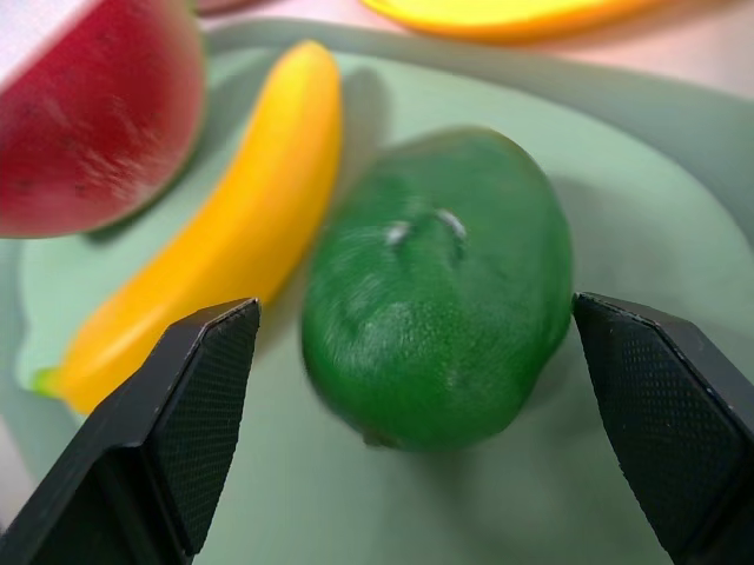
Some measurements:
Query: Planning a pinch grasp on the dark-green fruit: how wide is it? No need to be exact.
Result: The dark-green fruit: about 5 centimetres.
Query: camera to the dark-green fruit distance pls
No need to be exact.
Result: 8 centimetres from the camera.
